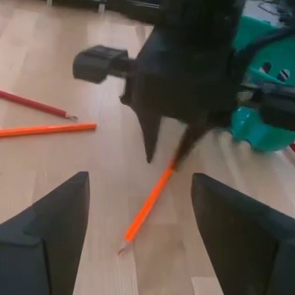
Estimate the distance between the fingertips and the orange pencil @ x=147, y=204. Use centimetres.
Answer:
Approximately 16.4 cm.
